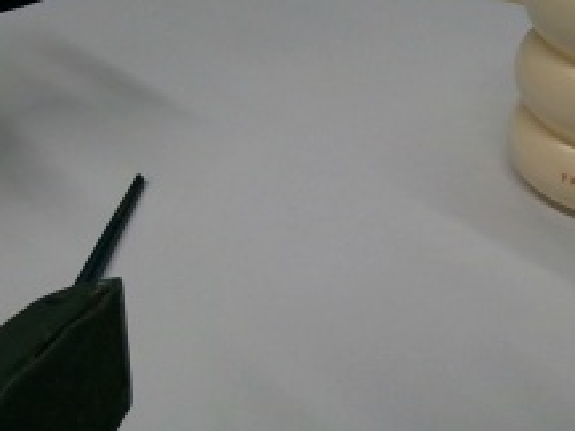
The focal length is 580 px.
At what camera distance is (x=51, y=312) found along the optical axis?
0.075m

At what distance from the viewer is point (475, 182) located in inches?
10.62

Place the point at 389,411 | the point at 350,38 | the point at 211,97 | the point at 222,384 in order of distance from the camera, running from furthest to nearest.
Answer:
the point at 350,38
the point at 211,97
the point at 222,384
the point at 389,411

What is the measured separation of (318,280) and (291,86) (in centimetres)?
17.9

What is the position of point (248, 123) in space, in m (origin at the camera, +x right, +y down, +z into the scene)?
(-0.021, -0.053, 0.346)

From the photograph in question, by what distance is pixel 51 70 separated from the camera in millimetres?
448

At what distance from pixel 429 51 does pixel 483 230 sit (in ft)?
0.615

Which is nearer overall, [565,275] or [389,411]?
[389,411]

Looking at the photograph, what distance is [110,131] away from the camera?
1.191 feet

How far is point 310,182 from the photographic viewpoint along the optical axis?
11.42 inches

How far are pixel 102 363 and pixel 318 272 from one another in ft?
0.545

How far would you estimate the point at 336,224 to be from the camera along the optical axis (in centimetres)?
26.1

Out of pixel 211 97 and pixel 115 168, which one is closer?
pixel 115 168

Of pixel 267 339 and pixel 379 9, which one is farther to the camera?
pixel 379 9

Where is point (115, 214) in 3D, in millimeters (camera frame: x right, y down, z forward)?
(-82, 0, 289)

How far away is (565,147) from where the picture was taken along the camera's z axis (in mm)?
228

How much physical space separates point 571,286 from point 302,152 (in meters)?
0.155

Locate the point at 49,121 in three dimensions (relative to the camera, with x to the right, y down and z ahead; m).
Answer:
(-0.149, -0.059, 0.385)

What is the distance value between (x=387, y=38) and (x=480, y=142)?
152 millimetres

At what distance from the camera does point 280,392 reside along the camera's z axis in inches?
7.70

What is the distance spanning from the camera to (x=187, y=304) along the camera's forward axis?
9.31 inches

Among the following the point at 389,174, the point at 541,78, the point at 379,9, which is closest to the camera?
the point at 541,78

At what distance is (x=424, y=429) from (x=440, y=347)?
34 millimetres
